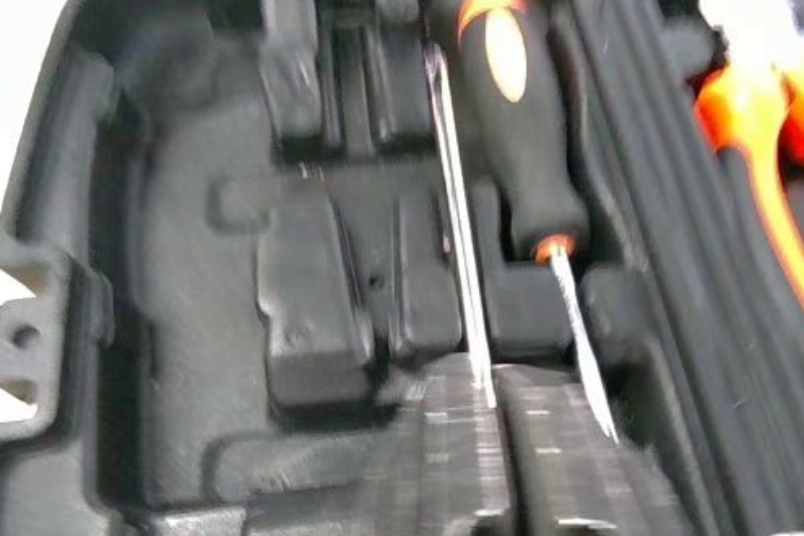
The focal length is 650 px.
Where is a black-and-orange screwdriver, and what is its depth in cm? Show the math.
Position in the image: (504, 54)
Endpoints: (512, 222), (582, 202)
Size in pixels = sqrt((582 - 512)^2 + (222 - 202)^2) = 73 px
True size: about 1.8 cm
Distance from the camera = focal length * true size / size in pixels = 650 * 1.8 / 73 = 16.0 cm
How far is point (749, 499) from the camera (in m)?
0.119
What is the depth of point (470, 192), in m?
0.155
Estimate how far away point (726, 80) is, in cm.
16.0
